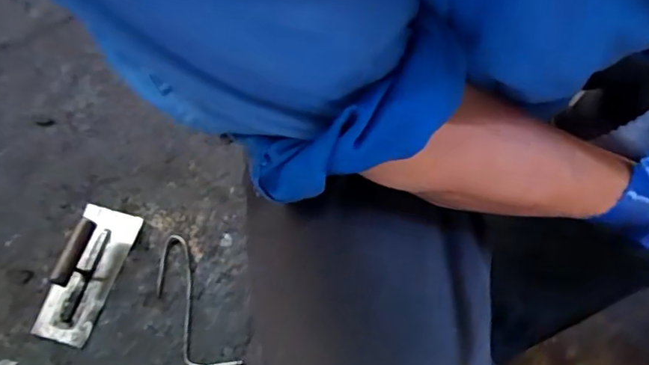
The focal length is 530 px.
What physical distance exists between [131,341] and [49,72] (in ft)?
1.772

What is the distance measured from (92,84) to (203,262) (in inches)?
15.93

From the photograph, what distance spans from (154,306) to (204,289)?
77 mm

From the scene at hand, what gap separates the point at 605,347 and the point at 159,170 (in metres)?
0.712

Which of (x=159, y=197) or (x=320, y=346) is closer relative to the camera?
(x=320, y=346)

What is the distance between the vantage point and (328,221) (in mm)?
302

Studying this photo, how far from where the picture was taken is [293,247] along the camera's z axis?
0.988ft

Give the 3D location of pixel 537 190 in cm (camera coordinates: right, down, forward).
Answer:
(14.4, 0.6, 34.8)

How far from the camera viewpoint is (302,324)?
0.268 metres

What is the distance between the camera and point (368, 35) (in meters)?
0.238

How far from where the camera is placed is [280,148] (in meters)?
0.279

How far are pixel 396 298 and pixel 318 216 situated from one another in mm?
66

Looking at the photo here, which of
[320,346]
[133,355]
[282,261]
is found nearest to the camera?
[320,346]

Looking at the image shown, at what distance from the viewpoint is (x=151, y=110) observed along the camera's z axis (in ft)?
2.973

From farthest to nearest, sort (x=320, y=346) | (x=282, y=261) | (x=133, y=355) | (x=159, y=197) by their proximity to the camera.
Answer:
1. (x=159, y=197)
2. (x=133, y=355)
3. (x=282, y=261)
4. (x=320, y=346)

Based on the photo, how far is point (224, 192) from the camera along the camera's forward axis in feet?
2.686

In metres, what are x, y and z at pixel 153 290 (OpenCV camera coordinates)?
(-0.248, 0.160, 0.769)

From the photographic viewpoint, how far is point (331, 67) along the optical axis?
0.790 ft

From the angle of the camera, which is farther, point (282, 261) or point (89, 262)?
point (89, 262)

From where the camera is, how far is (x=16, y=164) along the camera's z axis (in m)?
0.897

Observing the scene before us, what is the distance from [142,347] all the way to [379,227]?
1.816 feet

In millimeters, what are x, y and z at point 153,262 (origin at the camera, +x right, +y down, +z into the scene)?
(-251, 121, 780)
